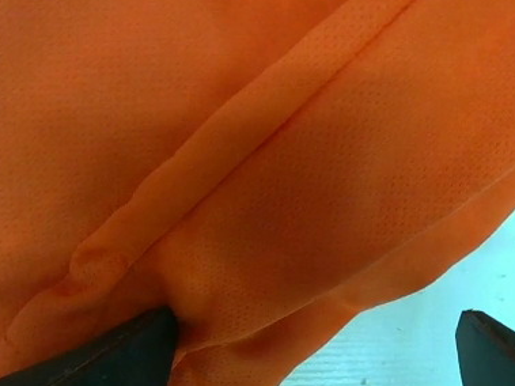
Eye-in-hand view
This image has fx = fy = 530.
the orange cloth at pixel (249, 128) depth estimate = 13.0 centimeters
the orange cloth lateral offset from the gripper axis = Left by 1.5 centimeters
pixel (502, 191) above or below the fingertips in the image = Above
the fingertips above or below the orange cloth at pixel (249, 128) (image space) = Below
